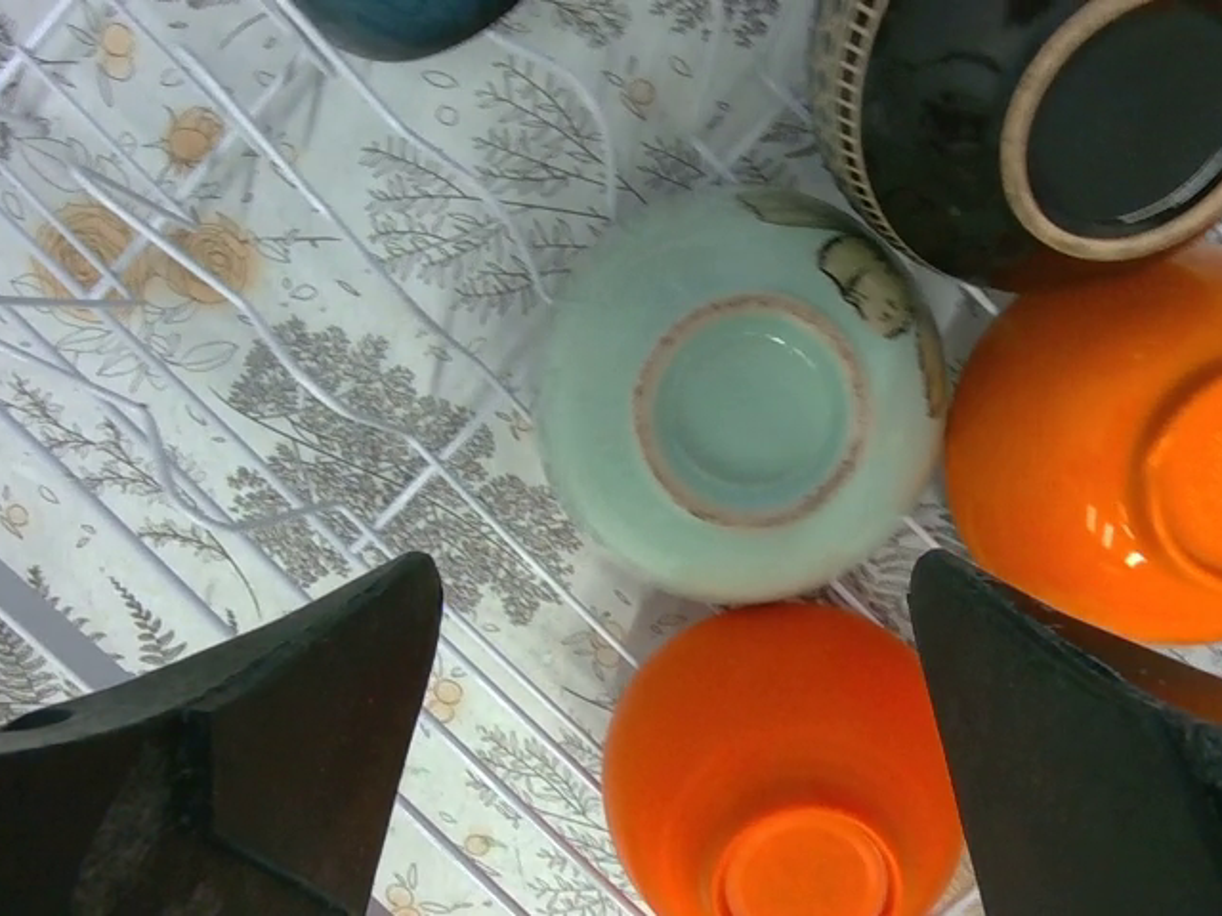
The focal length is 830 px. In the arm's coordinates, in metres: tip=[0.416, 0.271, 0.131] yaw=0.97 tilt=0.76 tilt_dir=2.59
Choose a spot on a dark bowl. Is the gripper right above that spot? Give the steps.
Dark bowl: pixel (1049, 132)
Going straight down, the gripper lands at: (684, 528)
Gap right in the picture ≈ 0.072 m
Gap up in the picture ≈ 0.081 m
Picture right, in the arm's axes = (cos(yaw), sin(yaw)) = (cos(0.97), sin(0.97)) = (0.565, 0.825)
Picture up, in the arm's axes = (-sin(yaw), cos(yaw)) = (-0.825, 0.565)
Move = gap right · picture right + gap up · picture up = 0.072 · (0.565, 0.825) + 0.081 · (-0.825, 0.565) = (-0.026, 0.105) m
Goal = tip + move = (0.416, 0.271) + (-0.026, 0.105) = (0.390, 0.376) m
Length of the move = √((-0.026)² + 0.105²) = 0.108 m
Lined up (within 0.02 m)? 0.108 ≥ 0.02, so no
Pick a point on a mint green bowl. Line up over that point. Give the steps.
Mint green bowl: pixel (739, 399)
Going straight down, the gripper lands at: (684, 528)
Gap right in the picture ≈ 0.013 m
Gap up in the picture ≈ 0.029 m
Picture right, in the arm's axes = (cos(yaw), sin(yaw)) = (cos(0.97), sin(0.97)) = (0.565, 0.825)
Picture up, in the arm's axes = (-sin(yaw), cos(yaw)) = (-0.825, 0.565)
Move = gap right · picture right + gap up · picture up = 0.013 · (0.565, 0.825) + 0.029 · (-0.825, 0.565) = (-0.017, 0.027) m
Goal = tip + move = (0.416, 0.271) + (-0.017, 0.027) = (0.399, 0.298) m
Length of the move = √((-0.017)² + 0.027²) = 0.032 m
Lined up before moving (within 0.02 m)? 0.032 ≥ 0.02, so no
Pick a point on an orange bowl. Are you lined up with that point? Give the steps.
Orange bowl: pixel (1179, 418)
Going straight down, the gripper lands at: (684, 528)
Gap right in the picture ≈ 0.113 m
Gap up in the picture ≈ 0.024 m
Picture right, in the arm's axes = (cos(yaw), sin(yaw)) = (cos(0.97), sin(0.97)) = (0.565, 0.825)
Picture up, in the arm's axes = (-sin(yaw), cos(yaw)) = (-0.825, 0.565)
Move = gap right · picture right + gap up · picture up = 0.113 · (0.565, 0.825) + 0.024 · (-0.825, 0.565) = (0.044, 0.107) m
Goal = tip + move = (0.416, 0.271) + (0.044, 0.107) = (0.460, 0.378) m
Length of the move = √(0.044² + 0.107²) = 0.116 m
Lined up (within 0.02 m)? 0.116 ≥ 0.02, so no
